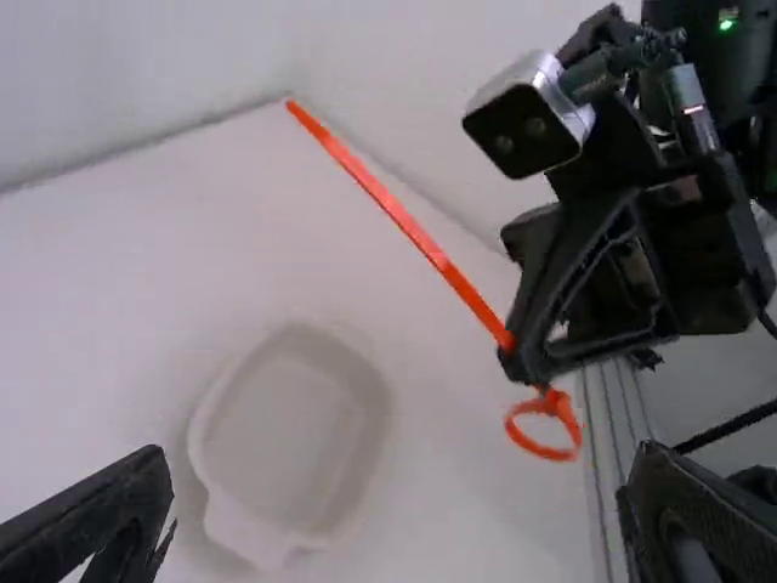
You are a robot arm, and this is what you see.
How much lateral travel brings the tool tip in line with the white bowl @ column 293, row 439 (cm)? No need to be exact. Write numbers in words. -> Nine centimetres left
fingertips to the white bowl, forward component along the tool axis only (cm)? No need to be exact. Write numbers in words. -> Twenty-three centimetres
